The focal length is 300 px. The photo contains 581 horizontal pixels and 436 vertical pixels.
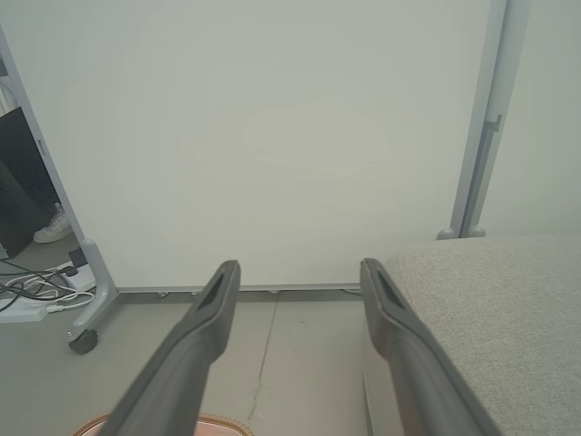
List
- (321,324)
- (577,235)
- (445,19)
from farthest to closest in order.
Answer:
(321,324)
(445,19)
(577,235)

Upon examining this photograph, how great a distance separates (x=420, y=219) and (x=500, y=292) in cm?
42.8

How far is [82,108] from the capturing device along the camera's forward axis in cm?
67.0

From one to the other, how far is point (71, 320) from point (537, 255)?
3.783 feet

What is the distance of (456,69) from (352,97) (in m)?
0.21

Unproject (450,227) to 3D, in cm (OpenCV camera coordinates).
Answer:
(40.6, 2.4, 74.0)

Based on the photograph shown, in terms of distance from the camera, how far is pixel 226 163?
0.70 meters

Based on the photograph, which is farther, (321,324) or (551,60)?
(321,324)

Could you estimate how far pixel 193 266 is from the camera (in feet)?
2.73

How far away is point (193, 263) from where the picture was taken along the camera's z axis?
83.0 cm

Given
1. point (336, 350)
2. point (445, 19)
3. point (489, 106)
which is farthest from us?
point (336, 350)

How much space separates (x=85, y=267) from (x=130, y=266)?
419 millimetres

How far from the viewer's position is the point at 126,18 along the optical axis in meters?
0.59

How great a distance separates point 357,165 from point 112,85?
554mm

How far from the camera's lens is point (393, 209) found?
2.390 feet

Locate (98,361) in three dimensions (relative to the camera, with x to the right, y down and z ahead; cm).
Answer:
(-48.9, 36.6, 72.6)

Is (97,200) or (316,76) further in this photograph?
(97,200)

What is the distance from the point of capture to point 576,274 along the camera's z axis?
1.079ft

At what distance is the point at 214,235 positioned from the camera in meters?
0.79

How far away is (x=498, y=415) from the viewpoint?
209 millimetres

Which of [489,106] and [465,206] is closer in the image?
[489,106]

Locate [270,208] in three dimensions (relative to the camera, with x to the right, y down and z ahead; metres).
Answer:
(-0.050, -0.024, 0.745)

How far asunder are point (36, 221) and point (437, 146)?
171.4 cm
